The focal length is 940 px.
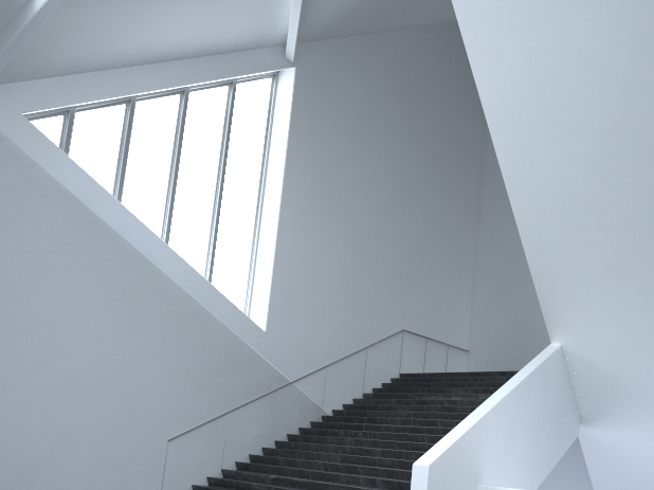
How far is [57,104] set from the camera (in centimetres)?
1559

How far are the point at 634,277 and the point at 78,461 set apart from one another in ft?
30.8

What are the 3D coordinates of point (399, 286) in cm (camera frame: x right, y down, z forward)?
(182, 104, 2352)

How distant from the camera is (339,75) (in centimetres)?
2198

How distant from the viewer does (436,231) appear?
25110mm

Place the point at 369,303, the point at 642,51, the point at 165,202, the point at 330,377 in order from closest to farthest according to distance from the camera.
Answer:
the point at 642,51 < the point at 165,202 < the point at 330,377 < the point at 369,303

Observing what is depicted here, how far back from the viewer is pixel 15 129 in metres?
14.9

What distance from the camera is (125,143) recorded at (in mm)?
17353

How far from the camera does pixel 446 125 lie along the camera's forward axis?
84.7 feet

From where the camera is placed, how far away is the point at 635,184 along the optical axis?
42.1ft

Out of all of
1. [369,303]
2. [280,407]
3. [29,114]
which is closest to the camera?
[29,114]

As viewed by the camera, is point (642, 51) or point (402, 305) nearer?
point (642, 51)

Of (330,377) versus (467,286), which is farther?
(467,286)

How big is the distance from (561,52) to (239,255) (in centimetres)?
936

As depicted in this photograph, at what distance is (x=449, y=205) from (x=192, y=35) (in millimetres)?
10598

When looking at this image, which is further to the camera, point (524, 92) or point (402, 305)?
point (402, 305)

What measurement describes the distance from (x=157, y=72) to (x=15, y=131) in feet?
11.1

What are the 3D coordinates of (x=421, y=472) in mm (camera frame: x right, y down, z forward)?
(1186, 2846, 11629)

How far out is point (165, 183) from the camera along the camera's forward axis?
1824cm

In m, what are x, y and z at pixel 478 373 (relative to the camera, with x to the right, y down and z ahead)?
(3.43, 2.90, 21.15)

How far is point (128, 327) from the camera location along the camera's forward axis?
16.5 meters

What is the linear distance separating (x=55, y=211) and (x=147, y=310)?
8.44 ft

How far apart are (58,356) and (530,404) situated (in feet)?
25.5
